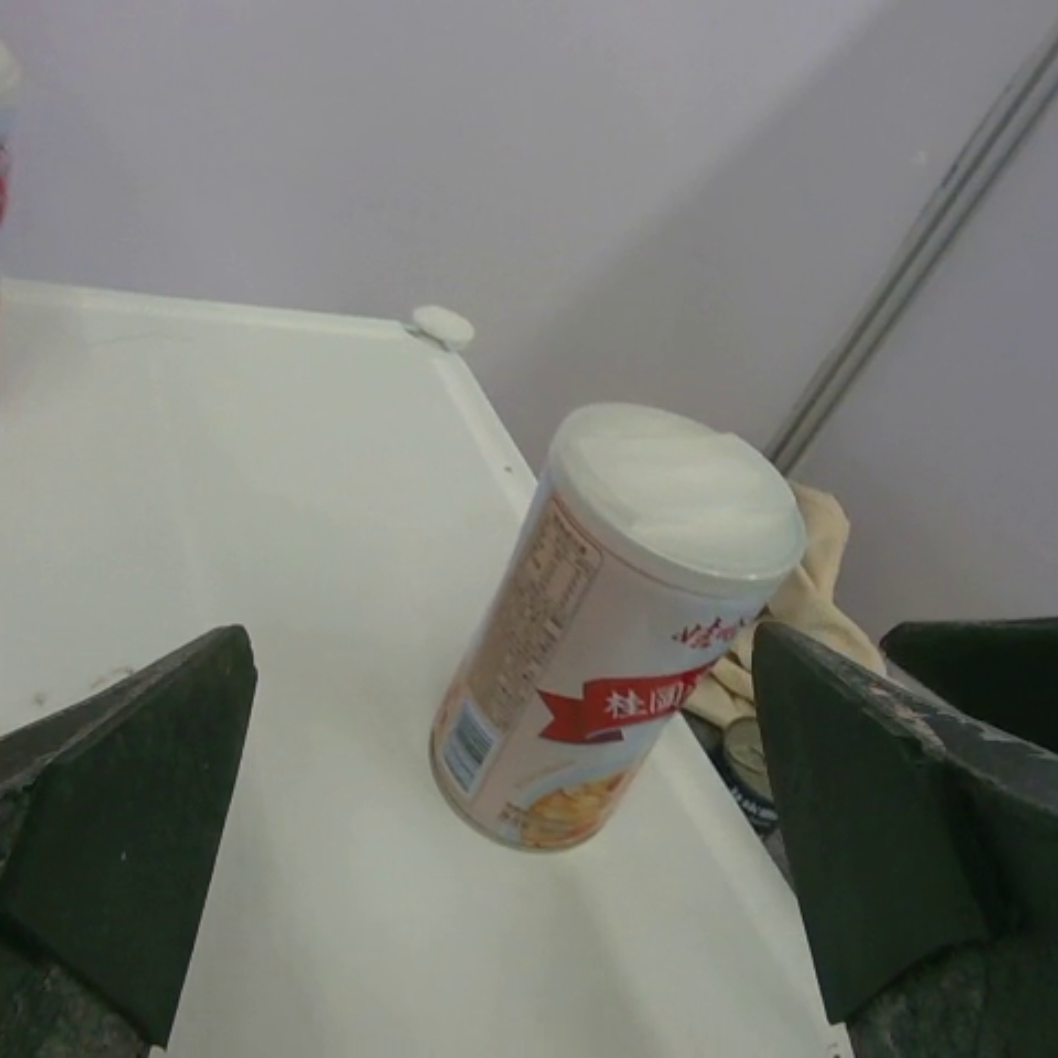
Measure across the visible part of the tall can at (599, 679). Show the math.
Real span ≈ 13.3 cm
Endpoints: (528, 848), (707, 428)
Apparent span = sqrt((707 - 528)^2 + (848 - 428)^2) = 457 px
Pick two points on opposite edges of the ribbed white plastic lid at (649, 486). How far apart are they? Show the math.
Real span ≈ 6.6 cm
Endpoints: (551, 446), (804, 550)
Apparent span = sqrt((804 - 551)^2 + (550 - 446)^2) = 274 px
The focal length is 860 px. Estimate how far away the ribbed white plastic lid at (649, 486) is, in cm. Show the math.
Distance = focal length * real span / apparent span = 860 * 6.6 / 274 = 20.7 cm
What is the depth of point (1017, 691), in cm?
27.9
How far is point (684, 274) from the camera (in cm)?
73.5
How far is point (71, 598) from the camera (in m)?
0.264
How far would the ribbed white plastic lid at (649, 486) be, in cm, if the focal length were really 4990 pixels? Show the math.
Distance = focal length * real span / apparent span = 4990 * 6.6 / 274 = 120.2 cm
